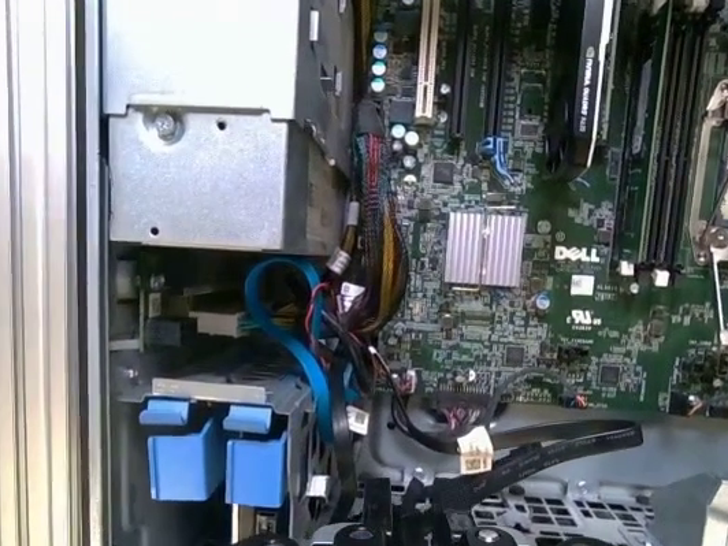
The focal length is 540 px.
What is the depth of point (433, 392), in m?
0.333
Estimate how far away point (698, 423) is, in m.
0.336
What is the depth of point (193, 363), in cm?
23.5
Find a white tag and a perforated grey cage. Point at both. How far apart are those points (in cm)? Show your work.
White tag: at (476, 448), depth ≈ 21.8 cm
Perforated grey cage: at (576, 513), depth ≈ 32.2 cm
Gap in the image plane ≈ 10.2 cm
Depth gap = 32.2 - 21.8 = 10.4 cm
Straight-line distance = sqrt(gap in the image plane^2 + depth gap^2) = sqrt(10.2^2 + 10.4^2) = 14.6 cm
